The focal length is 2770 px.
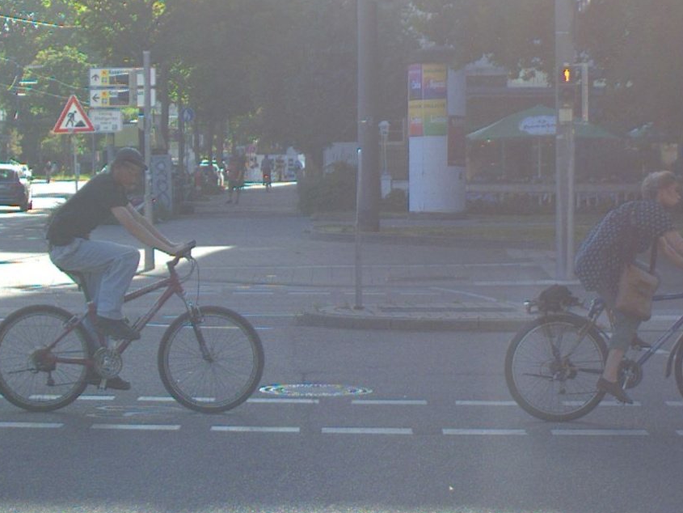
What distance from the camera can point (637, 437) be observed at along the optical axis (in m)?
16.3

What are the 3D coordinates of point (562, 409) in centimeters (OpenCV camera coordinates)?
(136, 93, 1710)

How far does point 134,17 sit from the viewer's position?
79.2 metres

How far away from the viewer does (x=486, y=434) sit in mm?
16426

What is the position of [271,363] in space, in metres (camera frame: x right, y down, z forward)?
(-0.54, 0.81, 21.14)

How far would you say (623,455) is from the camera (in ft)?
50.6

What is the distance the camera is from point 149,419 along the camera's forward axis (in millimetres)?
17008

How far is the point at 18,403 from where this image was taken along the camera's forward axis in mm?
17244

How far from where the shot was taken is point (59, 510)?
42.0ft

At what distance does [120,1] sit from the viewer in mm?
79096

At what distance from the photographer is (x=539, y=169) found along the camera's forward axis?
77282mm
